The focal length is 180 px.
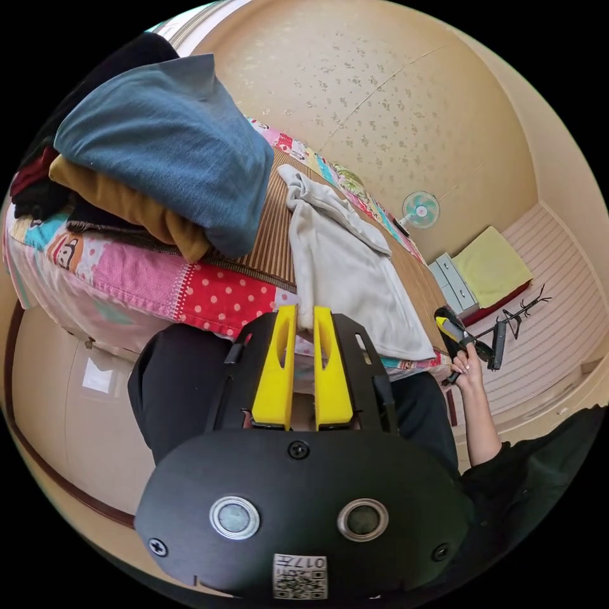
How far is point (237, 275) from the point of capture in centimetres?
23.7

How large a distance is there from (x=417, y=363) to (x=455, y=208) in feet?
7.82

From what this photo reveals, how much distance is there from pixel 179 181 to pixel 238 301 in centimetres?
16.0

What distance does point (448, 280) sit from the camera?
6.753ft

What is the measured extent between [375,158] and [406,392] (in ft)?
6.36

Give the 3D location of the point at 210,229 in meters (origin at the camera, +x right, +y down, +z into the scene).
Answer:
(-0.095, -0.080, 0.150)

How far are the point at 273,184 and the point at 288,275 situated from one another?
1.151ft

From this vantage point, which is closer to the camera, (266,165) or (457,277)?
(266,165)

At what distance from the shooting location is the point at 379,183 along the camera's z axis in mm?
1499

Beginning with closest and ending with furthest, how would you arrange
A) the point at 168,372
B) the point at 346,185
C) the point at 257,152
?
the point at 168,372, the point at 257,152, the point at 346,185

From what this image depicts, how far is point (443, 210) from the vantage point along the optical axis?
164.1cm

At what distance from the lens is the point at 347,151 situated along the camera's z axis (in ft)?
4.10

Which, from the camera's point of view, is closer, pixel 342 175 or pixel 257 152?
pixel 257 152

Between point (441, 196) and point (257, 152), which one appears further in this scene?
point (441, 196)

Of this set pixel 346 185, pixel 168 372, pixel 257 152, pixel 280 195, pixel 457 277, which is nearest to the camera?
pixel 168 372

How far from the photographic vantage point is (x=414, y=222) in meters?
1.55

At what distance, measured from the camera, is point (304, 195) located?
0.43 metres

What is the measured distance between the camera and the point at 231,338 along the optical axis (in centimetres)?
23.0

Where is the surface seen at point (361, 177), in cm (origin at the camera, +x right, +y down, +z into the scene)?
(54.3, -133.8, 147.0)

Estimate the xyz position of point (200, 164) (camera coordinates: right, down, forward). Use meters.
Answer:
(-0.110, -0.148, 0.125)

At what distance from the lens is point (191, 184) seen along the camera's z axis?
0.12 meters

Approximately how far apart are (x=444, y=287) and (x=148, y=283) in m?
2.89

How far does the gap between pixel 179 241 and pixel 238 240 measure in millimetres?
68
